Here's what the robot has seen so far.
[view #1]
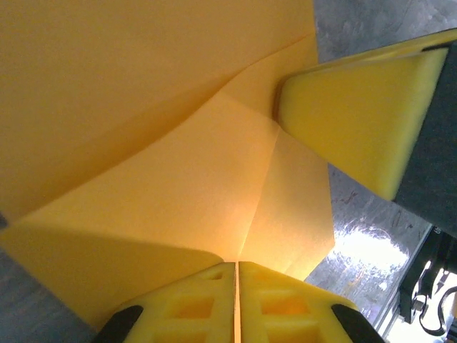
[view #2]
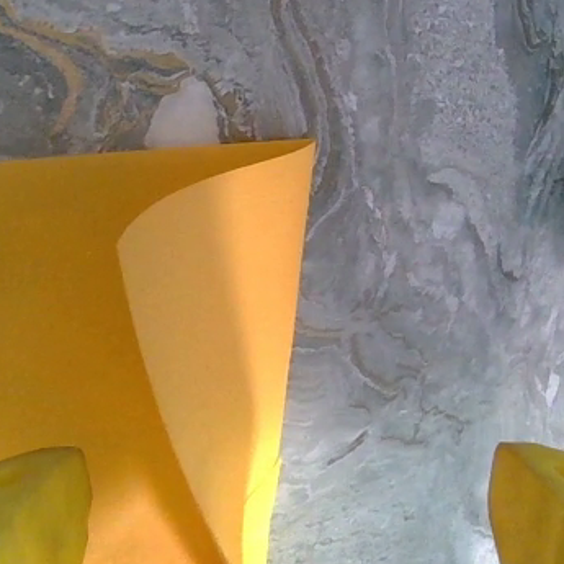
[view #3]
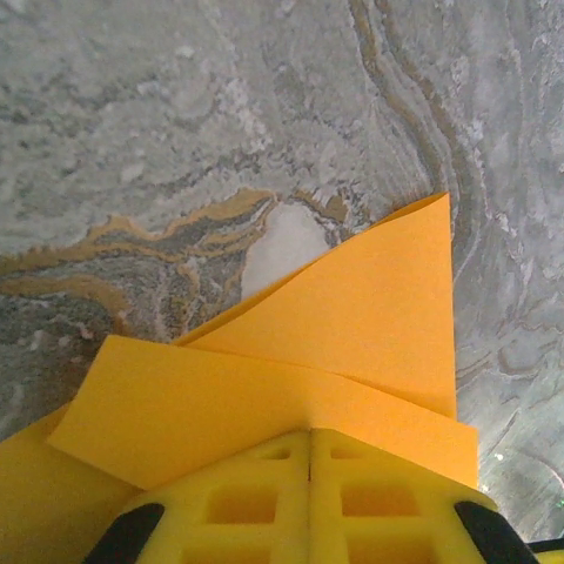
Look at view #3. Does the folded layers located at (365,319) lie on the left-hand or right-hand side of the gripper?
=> Right.
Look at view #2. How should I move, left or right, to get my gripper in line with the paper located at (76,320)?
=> Left.
